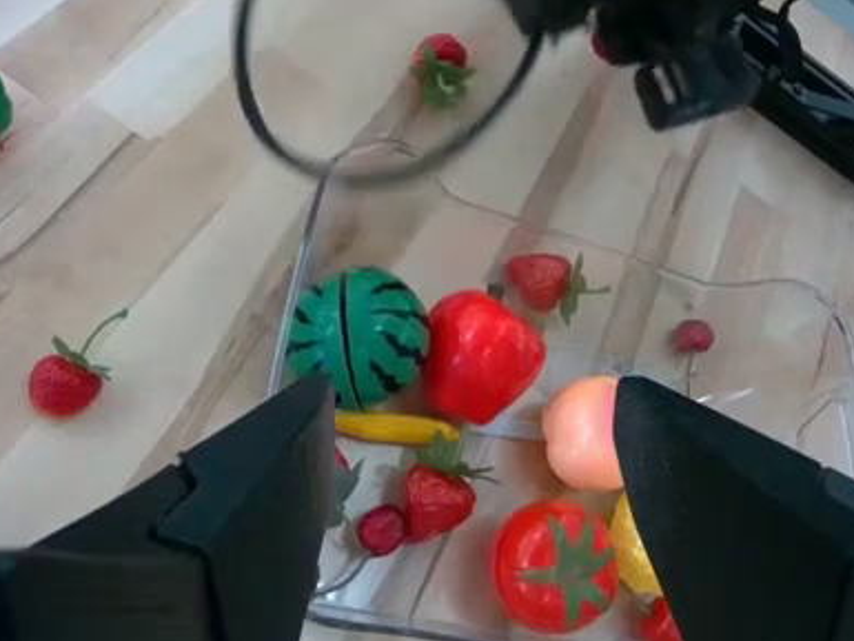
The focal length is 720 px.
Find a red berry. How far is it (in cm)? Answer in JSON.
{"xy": [384, 520], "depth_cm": 30.0}
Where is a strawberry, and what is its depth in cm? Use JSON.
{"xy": [67, 380], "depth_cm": 27.9}
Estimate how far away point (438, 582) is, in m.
0.319
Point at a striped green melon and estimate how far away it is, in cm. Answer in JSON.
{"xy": [358, 338], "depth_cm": 28.6}
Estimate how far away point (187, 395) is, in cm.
31.2
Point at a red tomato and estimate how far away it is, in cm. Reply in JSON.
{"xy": [551, 557], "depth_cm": 28.8}
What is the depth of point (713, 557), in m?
0.079
